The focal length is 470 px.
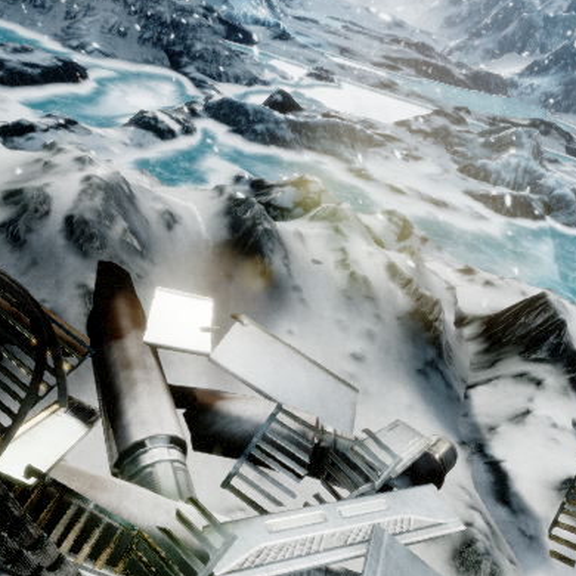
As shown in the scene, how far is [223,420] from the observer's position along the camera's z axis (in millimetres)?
2045

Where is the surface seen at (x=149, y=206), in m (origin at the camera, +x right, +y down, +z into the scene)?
(-1.03, -0.62, 3.46)

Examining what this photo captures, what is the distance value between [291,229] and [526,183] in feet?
29.4

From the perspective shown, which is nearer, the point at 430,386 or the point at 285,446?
the point at 285,446

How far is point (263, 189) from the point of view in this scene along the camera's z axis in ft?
21.5

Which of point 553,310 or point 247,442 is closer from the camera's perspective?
point 247,442

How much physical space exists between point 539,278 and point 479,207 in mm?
2132

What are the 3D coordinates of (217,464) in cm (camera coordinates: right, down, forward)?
(-32, 79, 216)

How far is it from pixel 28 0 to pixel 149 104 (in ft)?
17.6

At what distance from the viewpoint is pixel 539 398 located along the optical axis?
3.16 metres

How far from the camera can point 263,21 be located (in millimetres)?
23142

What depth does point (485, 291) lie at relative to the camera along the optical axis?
537cm

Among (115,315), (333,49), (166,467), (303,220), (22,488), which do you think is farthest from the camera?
(333,49)

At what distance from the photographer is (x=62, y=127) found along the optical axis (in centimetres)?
626

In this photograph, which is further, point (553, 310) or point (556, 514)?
point (553, 310)

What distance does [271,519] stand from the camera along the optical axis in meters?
1.64

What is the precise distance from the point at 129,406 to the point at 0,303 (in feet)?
2.59

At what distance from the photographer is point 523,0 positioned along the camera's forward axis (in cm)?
4732

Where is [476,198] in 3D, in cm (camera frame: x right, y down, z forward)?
(386, -186, 969)

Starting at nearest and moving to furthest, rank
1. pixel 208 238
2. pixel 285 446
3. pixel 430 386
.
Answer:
pixel 285 446 → pixel 430 386 → pixel 208 238

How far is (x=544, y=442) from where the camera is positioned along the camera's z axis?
2.82m

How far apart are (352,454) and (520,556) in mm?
993

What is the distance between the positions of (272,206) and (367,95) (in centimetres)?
1423
